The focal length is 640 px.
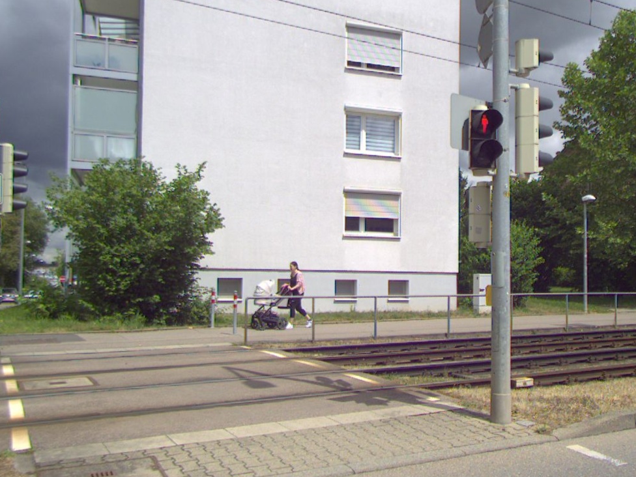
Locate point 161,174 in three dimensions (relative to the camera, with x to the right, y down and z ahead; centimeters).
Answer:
(-454, -180, 1939)

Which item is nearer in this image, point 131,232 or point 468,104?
point 468,104

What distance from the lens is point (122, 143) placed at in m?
19.5

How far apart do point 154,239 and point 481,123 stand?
10919 mm

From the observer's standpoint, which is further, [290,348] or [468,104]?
[290,348]

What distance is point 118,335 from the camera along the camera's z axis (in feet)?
43.1

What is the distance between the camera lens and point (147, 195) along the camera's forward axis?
53.9ft

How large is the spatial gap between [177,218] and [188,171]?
283 cm

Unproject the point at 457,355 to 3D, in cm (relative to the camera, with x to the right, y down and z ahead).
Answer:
(259, 209, 1166)

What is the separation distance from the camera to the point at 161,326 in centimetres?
1507

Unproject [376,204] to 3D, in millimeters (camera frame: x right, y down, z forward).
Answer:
(1987, -1067, 21237)

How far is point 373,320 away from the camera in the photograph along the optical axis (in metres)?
16.9

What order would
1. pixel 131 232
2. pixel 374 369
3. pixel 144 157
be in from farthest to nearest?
pixel 144 157 → pixel 131 232 → pixel 374 369

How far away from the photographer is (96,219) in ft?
54.6

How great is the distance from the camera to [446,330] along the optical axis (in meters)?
14.9

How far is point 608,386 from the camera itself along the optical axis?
7515mm

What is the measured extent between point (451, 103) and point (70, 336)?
9.79 m

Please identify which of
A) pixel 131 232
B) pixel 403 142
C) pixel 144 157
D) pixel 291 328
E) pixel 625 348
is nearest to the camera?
pixel 625 348

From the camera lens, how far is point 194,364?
9171mm

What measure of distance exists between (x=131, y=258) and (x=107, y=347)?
197 inches

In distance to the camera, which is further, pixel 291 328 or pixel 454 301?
pixel 454 301

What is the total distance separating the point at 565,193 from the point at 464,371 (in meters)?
24.5

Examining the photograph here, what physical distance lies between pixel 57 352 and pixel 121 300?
17.3 ft
